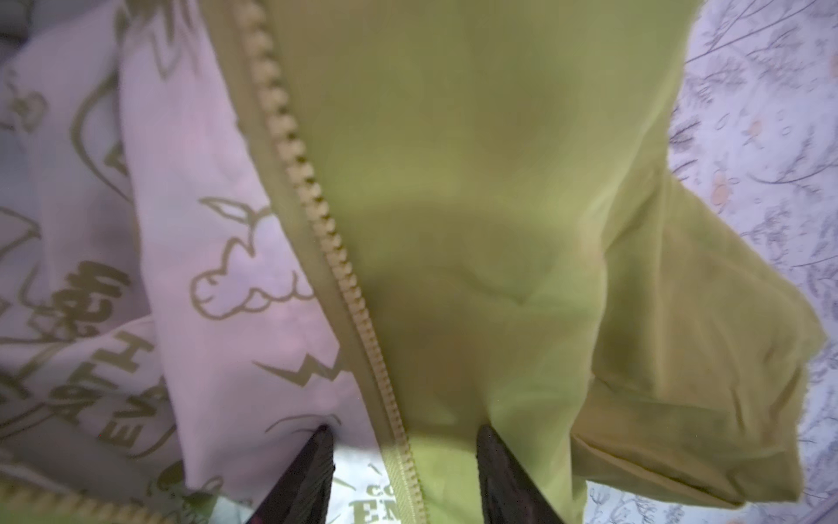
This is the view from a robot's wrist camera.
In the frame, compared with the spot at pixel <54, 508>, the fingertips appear higher.
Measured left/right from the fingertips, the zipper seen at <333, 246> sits 1.6 centimeters left.
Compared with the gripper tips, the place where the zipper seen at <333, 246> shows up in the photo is higher.
